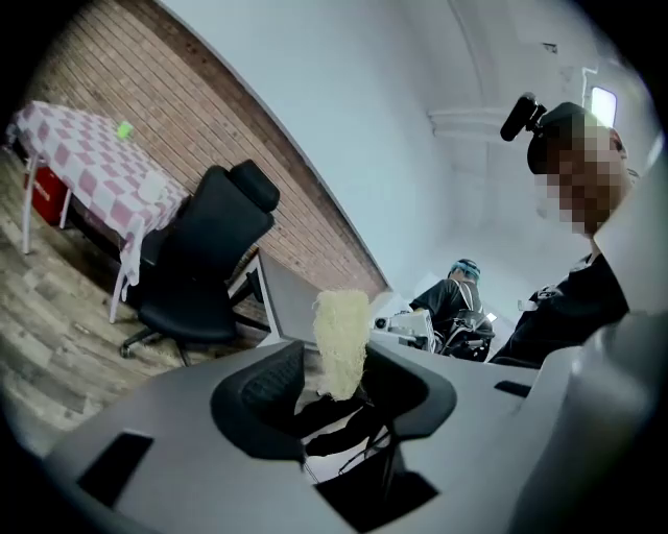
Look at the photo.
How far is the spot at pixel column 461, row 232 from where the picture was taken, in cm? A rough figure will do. Close to 245 centimetres.
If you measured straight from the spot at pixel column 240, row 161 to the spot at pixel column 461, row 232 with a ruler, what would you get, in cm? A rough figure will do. They're about 342 centimetres apart.
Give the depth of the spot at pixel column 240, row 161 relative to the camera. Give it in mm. It's roughly 855 millimetres from the lens.
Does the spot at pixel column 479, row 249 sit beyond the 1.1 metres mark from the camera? Yes.
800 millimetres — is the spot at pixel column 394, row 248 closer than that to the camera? No.
